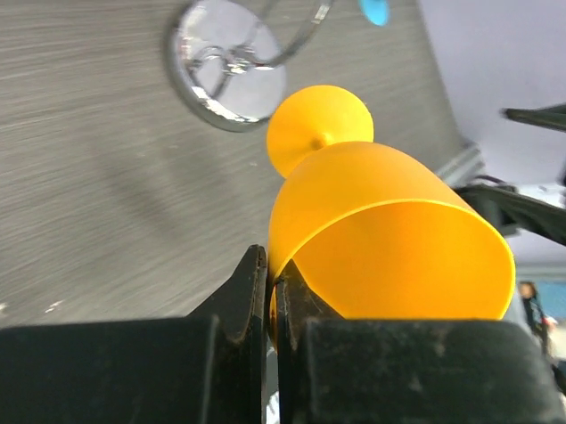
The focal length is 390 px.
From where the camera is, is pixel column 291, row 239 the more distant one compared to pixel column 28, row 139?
no
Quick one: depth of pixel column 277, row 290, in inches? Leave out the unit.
4.0
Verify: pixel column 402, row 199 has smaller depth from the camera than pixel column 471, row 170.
yes
